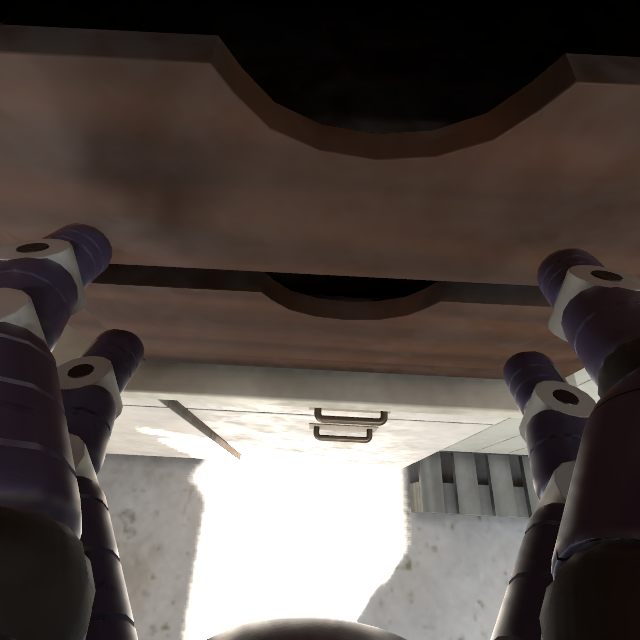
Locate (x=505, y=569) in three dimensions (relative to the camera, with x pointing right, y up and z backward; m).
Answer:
(0.537, -0.722, -1.106)

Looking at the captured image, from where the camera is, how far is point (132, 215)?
20.9 centimetres

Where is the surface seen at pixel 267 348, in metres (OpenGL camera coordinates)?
(-0.051, -0.028, -0.372)

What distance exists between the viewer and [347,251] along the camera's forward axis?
22.9 cm

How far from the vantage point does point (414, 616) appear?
1.052m

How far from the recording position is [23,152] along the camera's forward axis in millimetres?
175

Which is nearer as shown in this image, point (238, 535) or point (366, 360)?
point (366, 360)

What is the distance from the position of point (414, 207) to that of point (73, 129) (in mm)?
158

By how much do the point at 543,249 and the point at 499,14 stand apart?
32.8cm

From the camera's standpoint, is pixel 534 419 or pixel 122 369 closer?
pixel 534 419

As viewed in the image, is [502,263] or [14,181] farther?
[502,263]

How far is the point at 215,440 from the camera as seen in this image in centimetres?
87.4

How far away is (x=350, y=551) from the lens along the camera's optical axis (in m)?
1.118

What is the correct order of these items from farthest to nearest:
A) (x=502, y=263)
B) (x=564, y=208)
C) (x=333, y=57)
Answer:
(x=333, y=57), (x=502, y=263), (x=564, y=208)

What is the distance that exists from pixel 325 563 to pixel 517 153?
1220mm

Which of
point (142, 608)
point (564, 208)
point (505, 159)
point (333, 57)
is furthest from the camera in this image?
point (142, 608)

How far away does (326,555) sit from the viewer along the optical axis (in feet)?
3.648

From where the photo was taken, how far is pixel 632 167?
16.6 cm

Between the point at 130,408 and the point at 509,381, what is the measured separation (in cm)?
57.3

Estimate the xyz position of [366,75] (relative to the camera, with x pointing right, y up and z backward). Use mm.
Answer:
(41, 217, -340)

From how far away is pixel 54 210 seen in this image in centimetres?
20.9

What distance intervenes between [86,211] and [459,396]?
0.390m

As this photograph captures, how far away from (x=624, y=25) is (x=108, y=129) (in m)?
0.399
